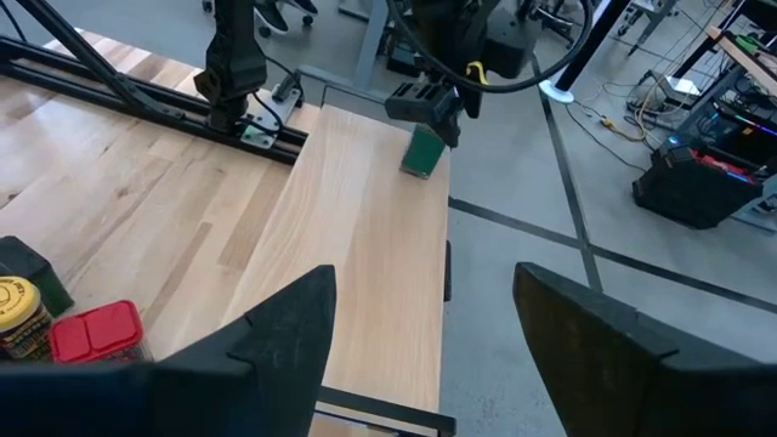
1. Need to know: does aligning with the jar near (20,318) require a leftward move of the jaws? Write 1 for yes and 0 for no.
1
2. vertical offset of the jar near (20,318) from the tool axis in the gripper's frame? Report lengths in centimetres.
13.9 centimetres down
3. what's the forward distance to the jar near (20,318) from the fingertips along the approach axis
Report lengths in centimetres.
18.0 centimetres
